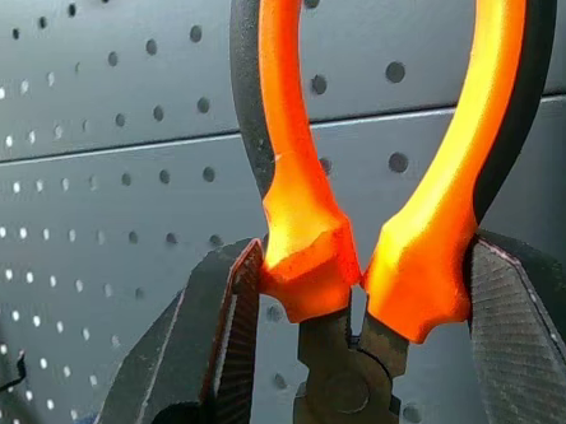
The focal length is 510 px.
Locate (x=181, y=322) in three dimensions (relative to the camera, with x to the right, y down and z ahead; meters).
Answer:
(-0.014, 0.016, 0.072)

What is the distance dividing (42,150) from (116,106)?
0.215 ft

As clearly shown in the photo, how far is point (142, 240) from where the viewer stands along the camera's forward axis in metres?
0.213

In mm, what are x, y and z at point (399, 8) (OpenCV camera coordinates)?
(31, -55, 134)

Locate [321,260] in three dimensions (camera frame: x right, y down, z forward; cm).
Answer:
(0.7, 0.9, 8.8)

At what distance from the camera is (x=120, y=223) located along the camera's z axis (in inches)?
8.65

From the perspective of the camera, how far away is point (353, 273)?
9.0 cm

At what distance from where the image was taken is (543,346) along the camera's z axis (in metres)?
0.063

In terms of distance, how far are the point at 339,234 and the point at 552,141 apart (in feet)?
0.218

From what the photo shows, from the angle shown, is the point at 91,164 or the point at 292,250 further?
the point at 91,164

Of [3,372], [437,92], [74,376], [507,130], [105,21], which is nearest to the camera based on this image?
[507,130]

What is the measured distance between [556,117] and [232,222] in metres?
0.109

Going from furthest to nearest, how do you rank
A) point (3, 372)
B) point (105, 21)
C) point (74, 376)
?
1. point (3, 372)
2. point (74, 376)
3. point (105, 21)

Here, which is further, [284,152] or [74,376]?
[74,376]

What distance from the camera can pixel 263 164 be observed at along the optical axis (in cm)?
8.7

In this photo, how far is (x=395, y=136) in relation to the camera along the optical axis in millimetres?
140

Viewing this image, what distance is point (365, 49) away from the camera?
14.1 centimetres

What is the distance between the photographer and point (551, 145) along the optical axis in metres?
0.118

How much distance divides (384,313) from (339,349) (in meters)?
0.011

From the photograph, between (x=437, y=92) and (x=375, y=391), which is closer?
(x=375, y=391)

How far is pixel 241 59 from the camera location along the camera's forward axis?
84 millimetres

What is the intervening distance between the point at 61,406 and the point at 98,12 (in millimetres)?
201

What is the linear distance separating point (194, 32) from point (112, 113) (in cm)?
5.5
